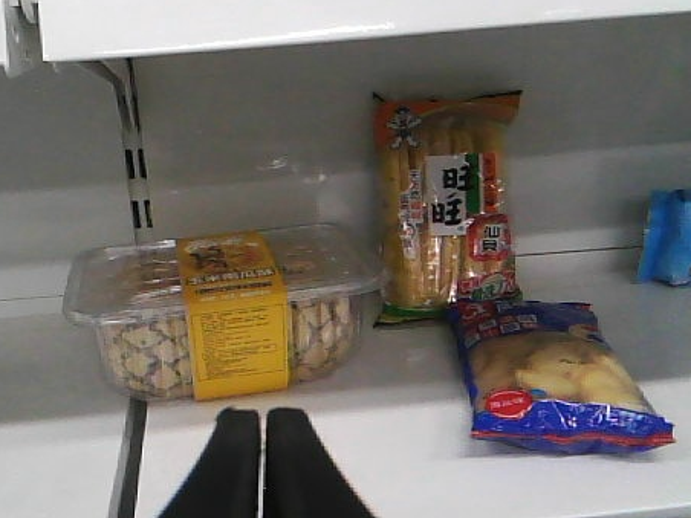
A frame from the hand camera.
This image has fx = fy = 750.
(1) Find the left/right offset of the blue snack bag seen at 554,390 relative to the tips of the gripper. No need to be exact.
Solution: 7 inches right.
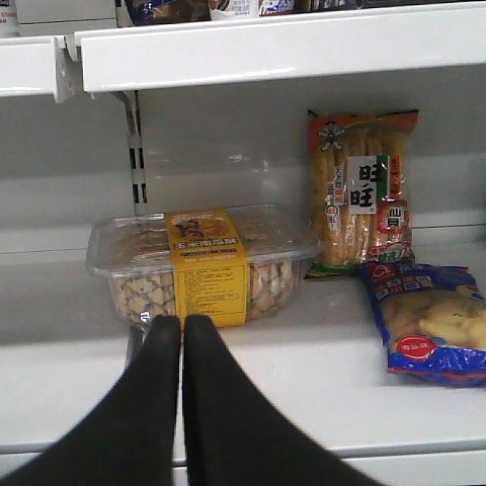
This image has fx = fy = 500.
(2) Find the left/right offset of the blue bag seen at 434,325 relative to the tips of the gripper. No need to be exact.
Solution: 9 inches right.
